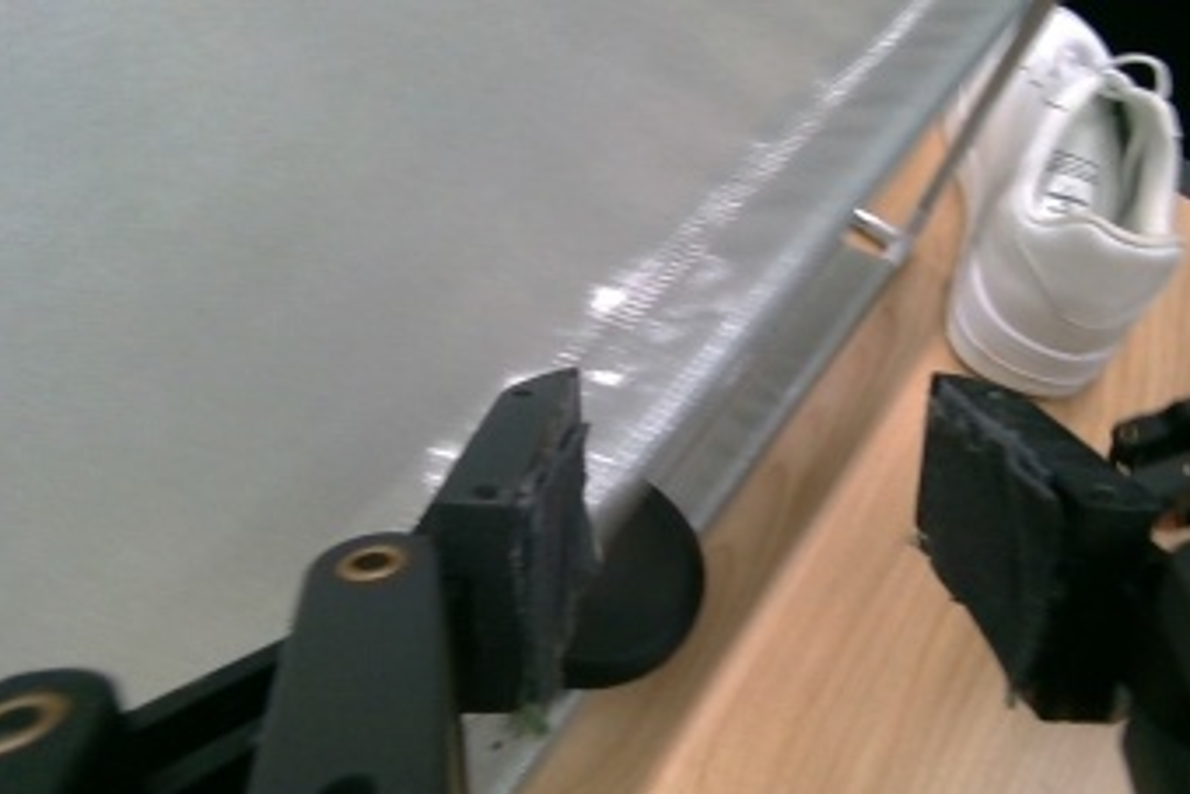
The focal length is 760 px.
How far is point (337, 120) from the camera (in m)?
0.169
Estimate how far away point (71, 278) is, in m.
0.143
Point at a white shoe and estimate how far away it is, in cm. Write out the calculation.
Location: (1072, 253)
Edge pixels: (998, 197), (1178, 254)
Span in pixels = sqrt((1178 - 998)^2 + (254 - 197)^2) = 189 px
True span ≈ 7.8 cm
Depth = focal length * true span / span in pixels = 760 * 7.8 / 189 = 31.4 cm
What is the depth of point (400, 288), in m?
0.152
